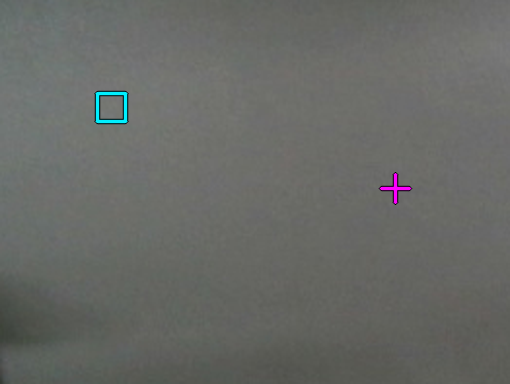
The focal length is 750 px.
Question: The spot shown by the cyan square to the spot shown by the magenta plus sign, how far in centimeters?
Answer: 22.8 centimetres.

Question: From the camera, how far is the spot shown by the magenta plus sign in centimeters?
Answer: 56.2 centimetres.

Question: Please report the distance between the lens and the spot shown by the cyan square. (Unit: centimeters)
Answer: 61.0 centimetres.

